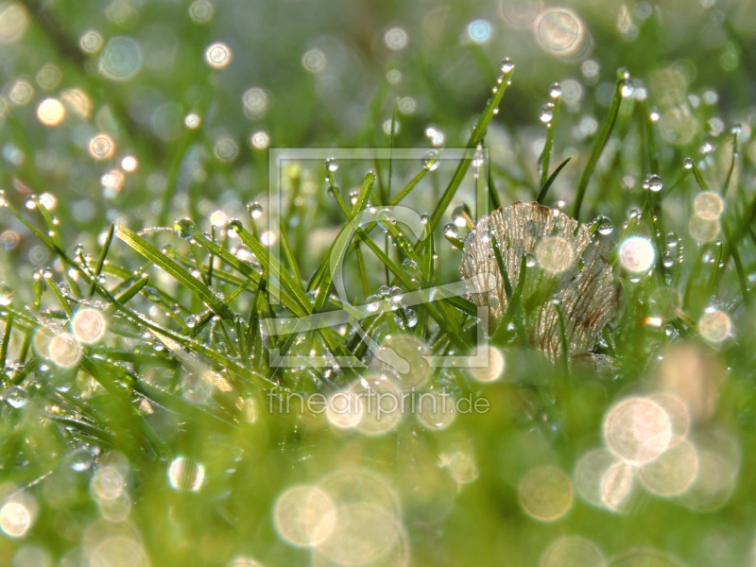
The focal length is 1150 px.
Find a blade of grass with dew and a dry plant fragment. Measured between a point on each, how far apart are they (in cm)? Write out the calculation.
Blade of grass with dew: pixel (469, 146), depth ≈ 16.2 cm
Dry plant fragment: pixel (544, 275), depth ≈ 14.7 cm
Gap in the image plane ≈ 2.0 cm
Depth gap = 16.2 − 14.7 = 1.5 cm
Distance = √(gap in the image plane² + depth gap²) = √(2.0² + 1.5²) = 2.5 cm
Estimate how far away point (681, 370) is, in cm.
13.5
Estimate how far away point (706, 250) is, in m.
0.162
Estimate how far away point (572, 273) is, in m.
0.147
